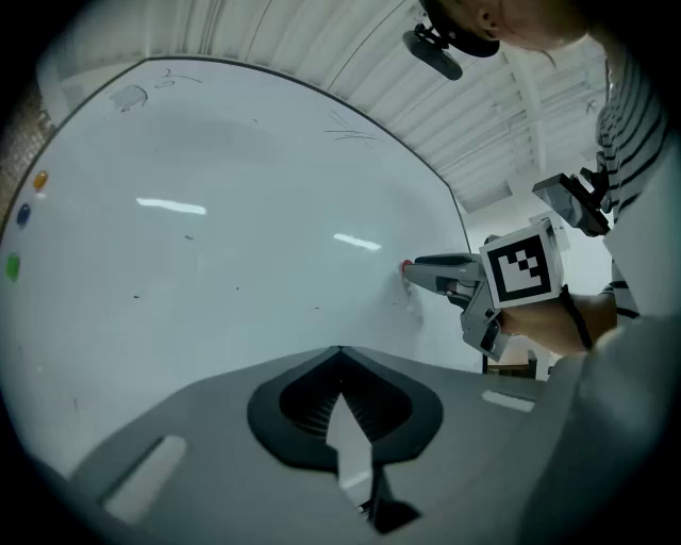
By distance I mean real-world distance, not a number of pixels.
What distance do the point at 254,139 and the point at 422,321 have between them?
1.255 feet

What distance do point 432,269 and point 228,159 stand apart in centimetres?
28.7

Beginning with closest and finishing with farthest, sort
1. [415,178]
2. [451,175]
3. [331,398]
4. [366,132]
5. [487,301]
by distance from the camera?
[331,398] < [487,301] < [366,132] < [415,178] < [451,175]

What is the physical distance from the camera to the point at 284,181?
172 millimetres

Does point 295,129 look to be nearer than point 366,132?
Yes

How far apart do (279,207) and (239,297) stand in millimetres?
102

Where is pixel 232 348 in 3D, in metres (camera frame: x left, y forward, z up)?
(0.089, 0.110, -0.063)

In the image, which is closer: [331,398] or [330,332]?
[331,398]

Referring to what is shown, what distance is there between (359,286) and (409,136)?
2262mm

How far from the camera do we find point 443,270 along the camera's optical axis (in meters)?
0.187

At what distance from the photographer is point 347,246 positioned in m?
0.202

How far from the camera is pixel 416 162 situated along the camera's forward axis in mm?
468

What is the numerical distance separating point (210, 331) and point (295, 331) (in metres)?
0.074

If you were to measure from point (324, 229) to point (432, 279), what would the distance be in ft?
0.513

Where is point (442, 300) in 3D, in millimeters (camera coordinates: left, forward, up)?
(-224, 321, -64)

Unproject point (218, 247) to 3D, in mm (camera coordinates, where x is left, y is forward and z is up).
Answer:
(108, 121, 22)

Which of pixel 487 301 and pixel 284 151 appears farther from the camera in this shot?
pixel 284 151

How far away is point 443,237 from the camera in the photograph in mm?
407

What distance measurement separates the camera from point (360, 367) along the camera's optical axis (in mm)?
84

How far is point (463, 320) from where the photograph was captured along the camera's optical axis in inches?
7.16

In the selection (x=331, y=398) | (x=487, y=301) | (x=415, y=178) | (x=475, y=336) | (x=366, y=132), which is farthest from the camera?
(x=415, y=178)

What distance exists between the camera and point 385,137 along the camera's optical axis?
38.6cm

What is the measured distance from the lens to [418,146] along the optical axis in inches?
64.10
